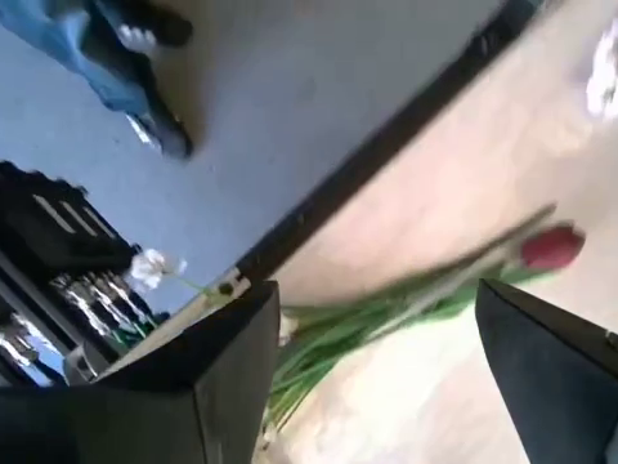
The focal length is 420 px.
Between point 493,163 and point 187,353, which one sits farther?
point 493,163

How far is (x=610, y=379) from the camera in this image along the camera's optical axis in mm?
58

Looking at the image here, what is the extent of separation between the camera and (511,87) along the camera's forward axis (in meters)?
0.340

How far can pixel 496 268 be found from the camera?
32.6cm

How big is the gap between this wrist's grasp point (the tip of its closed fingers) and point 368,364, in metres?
0.228

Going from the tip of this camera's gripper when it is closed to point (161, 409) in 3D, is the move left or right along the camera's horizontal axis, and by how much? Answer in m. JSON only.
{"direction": "left", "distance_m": 0.034}

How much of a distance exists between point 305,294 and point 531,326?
0.817 ft

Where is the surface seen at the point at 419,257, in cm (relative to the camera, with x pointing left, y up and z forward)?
(-8.8, -2.0, 32.7)

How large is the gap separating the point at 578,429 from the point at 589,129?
0.359 metres

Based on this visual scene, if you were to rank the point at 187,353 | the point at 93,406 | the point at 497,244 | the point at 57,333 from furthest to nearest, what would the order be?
the point at 497,244 > the point at 57,333 > the point at 187,353 > the point at 93,406

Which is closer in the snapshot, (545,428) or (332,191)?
(545,428)

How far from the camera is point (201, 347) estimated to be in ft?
0.227

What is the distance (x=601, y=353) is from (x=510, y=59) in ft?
1.143

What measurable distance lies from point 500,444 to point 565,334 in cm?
30.9

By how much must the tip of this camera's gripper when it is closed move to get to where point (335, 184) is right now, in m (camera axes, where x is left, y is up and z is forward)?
(-0.004, 0.055, 0.223)

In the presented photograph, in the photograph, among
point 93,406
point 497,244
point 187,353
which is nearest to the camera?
point 93,406

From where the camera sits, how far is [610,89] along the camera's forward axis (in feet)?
1.128

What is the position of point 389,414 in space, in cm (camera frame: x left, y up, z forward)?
(-6.2, -14.0, 31.6)

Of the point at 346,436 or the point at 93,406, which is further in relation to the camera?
the point at 346,436

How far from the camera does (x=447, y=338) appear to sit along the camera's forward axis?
323 mm

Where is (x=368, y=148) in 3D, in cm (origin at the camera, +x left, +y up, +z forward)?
(-4.9, 6.8, 33.6)

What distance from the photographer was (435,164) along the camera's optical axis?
1.094ft

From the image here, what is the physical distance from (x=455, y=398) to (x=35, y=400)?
1.104ft

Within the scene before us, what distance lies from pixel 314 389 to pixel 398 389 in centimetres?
6.5

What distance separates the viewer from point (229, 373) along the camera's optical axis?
71mm

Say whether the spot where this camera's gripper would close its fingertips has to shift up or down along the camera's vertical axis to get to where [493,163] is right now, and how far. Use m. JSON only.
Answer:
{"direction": "up", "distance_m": 0.075}

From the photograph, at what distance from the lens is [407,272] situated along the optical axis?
326 mm
